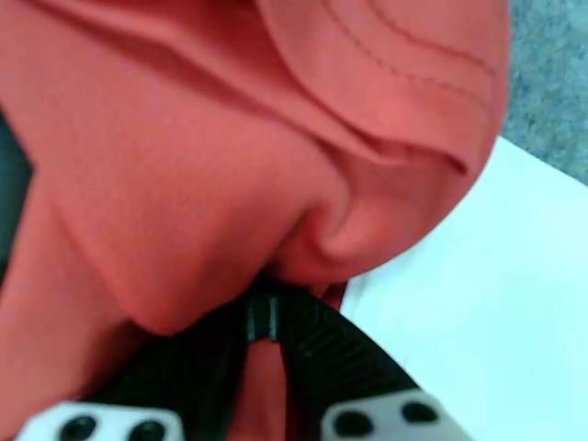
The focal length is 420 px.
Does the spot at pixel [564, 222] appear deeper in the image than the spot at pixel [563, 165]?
Nope.
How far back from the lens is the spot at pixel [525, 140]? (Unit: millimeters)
About 156 millimetres.
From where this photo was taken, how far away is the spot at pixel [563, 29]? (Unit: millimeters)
About 152 millimetres.
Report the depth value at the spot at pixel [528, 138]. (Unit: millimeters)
About 156 millimetres.
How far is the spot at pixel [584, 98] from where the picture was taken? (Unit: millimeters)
About 156 millimetres.
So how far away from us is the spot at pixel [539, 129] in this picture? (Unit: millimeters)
About 156 millimetres.
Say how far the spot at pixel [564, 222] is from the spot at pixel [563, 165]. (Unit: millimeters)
About 33 millimetres.
